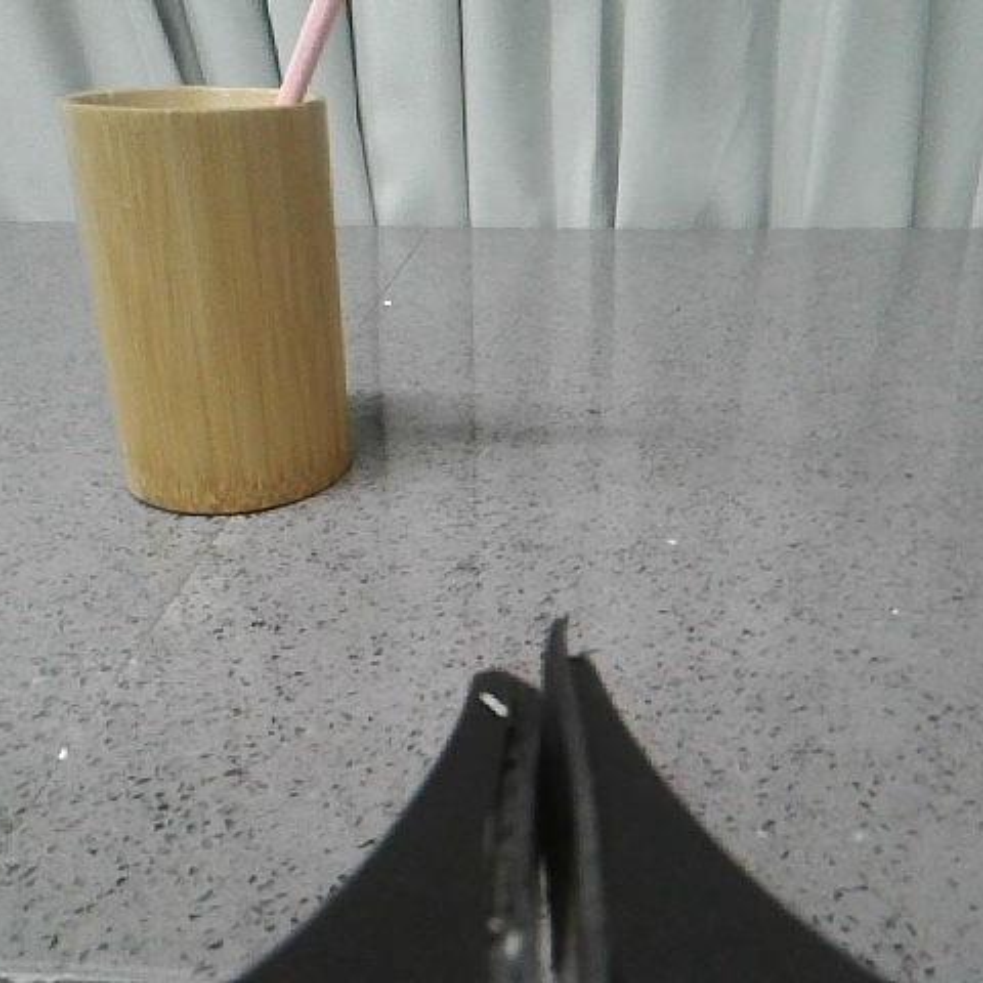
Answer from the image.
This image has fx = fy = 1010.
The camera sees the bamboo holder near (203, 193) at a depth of 30 cm.
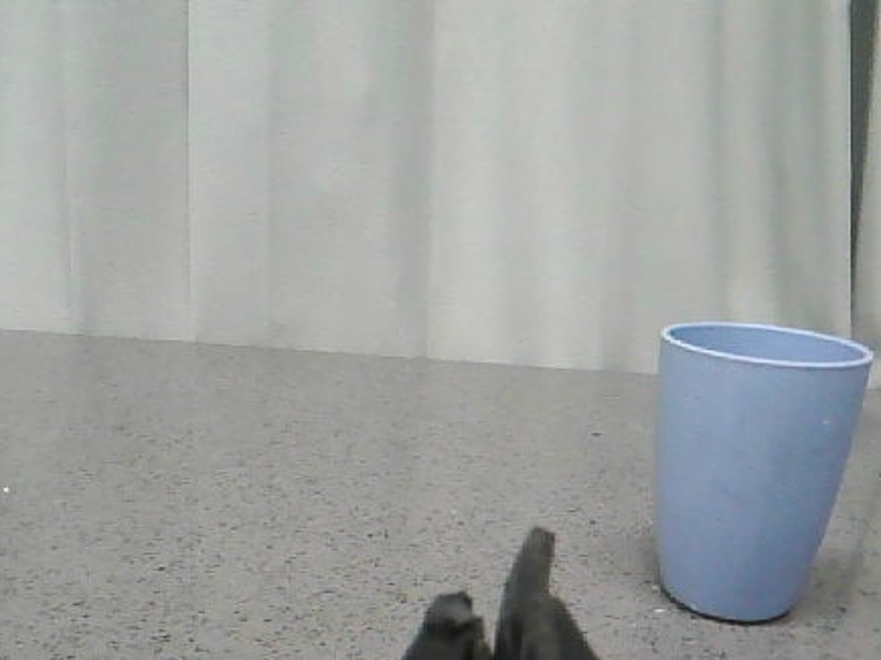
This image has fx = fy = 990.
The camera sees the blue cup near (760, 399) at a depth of 35 cm.
